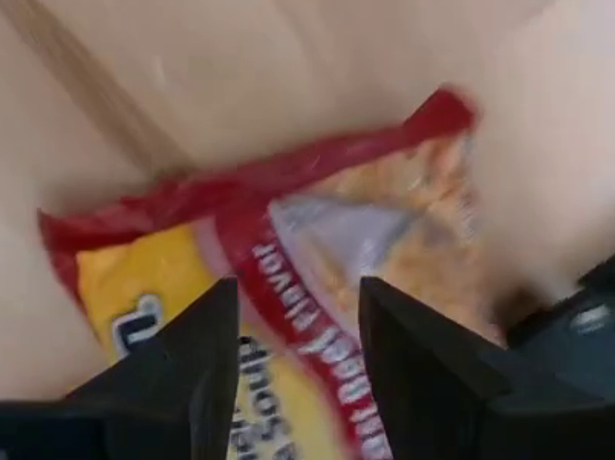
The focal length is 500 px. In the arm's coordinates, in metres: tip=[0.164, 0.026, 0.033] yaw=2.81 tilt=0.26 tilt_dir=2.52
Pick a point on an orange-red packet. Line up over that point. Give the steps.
Orange-red packet: at (300, 300)
Where the gripper would land: (292, 271)
Gap right in the image ≈ 0.002 m
Gap up in the image ≈ -0.008 m
Image right, in the arm's axes = (cos(yaw), sin(yaw)) = (cos(2.81), sin(2.81)) = (-0.946, 0.326)
Image up, in the arm's axes = (-sin(yaw), cos(yaw)) = (-0.326, -0.946)
Move = gap right × image right + gap up × image up = 0.002 × (-0.946, 0.326) + (-0.008) × (-0.326, -0.946) = (0.001, 0.008) m
New position = tip + move = (0.164, 0.026) + (0.001, 0.008) = (0.165, 0.034) m
Length of the move = √(0.001² + 0.008²) = 0.008 m
Lined up before moving (within 0.02 m)? 0.008 < 0.02, so yes
